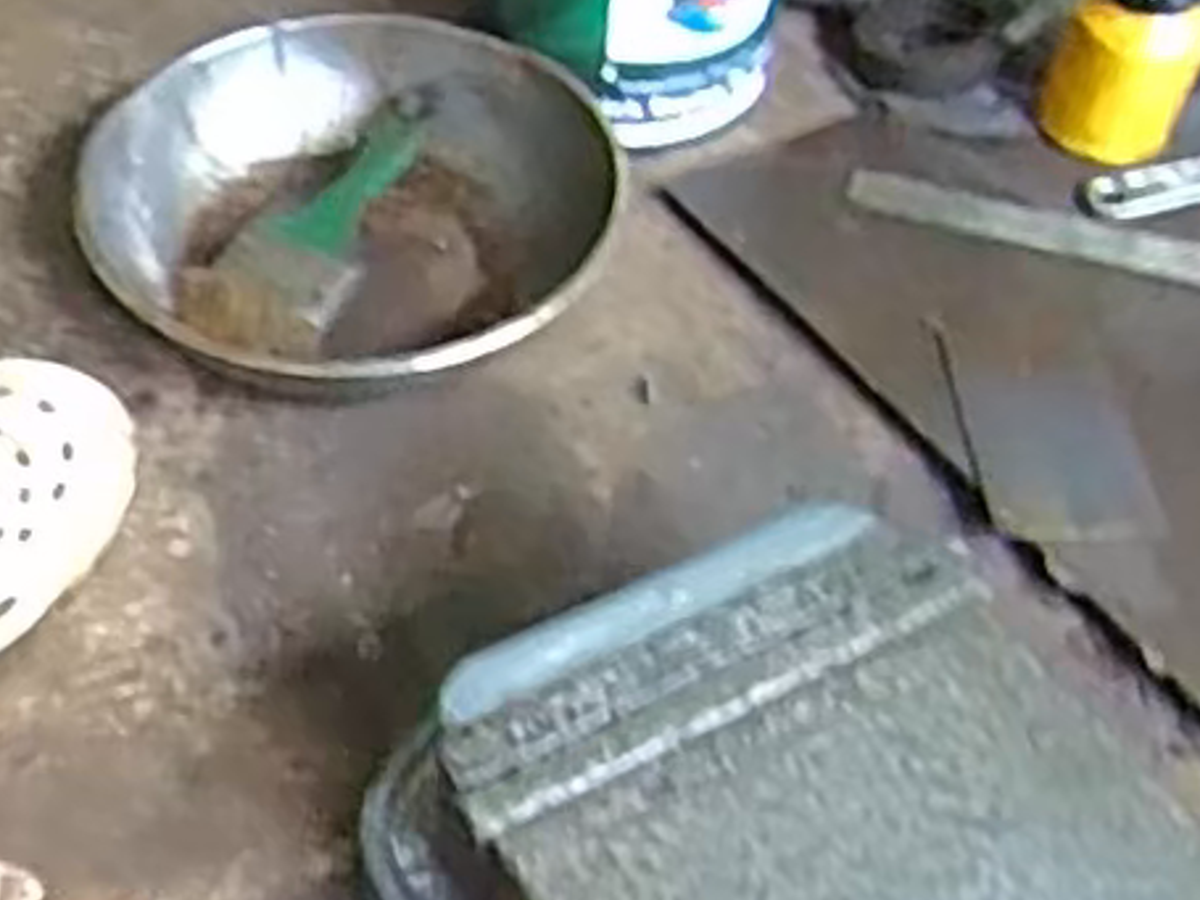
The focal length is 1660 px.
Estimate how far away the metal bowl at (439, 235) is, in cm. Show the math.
Edge pixels: (71, 204), (625, 204)
True size ≈ 26.0 cm
Size in pixels = 625 - 71 = 554 px
Depth = focal length × true size / size in pixels = 1660 × 26.0 / 554 = 77.9 cm
